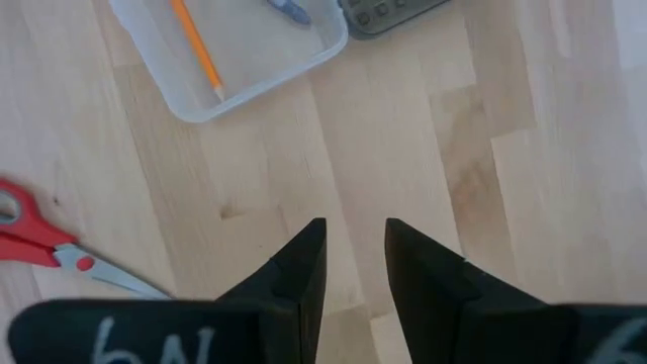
Operator: Side of the orange pencil with respect to the end effector: left or right?
Robot: Left.
Operator: How far should the hand move laterally to line up with the scissors at pixel (x=36, y=244)?
Robot: 215 mm left.
Operator: What is the projected distance from the fingertips to the scissors at pixel (x=36, y=244) along the approach direction?
Robot: 104 mm.
Operator: Given the gripper's current pointing direction, how far ahead of the fingertips is the orange pencil?
Robot: 169 mm.
Operator: From the camera's perspective on the wrist, up or down to point at the orange pencil?
Robot: Up.
Operator: From the wrist camera's point of view, how high or low is the scissors at pixel (x=36, y=244) relative to the gripper's aim?
Robot: 66 mm down.
